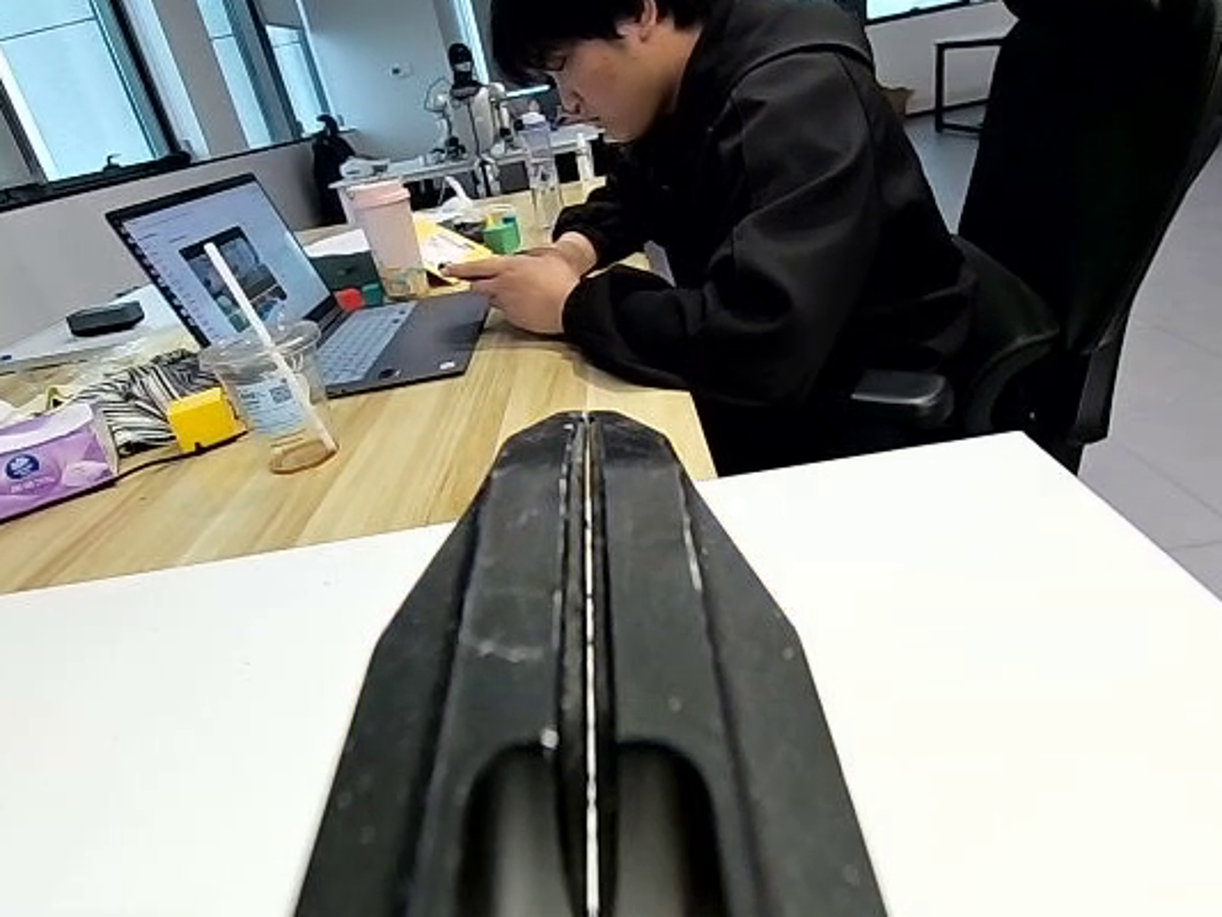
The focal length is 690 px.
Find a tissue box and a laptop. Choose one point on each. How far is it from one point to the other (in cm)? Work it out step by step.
Tissue box: at (28, 466), depth ~ 63.9 cm
Laptop: at (402, 342), depth ~ 92.3 cm
Gap across the image ~ 30.8 cm
Depth gap = 92.3 - 63.9 = 28.4 cm
Distance = sqrt(gap across the image**2 + depth gap**2) = sqrt(30.8**2 + 28.4**2) = 41.9 cm
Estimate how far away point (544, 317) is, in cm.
81.1
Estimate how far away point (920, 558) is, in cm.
37.8
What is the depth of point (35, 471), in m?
0.64
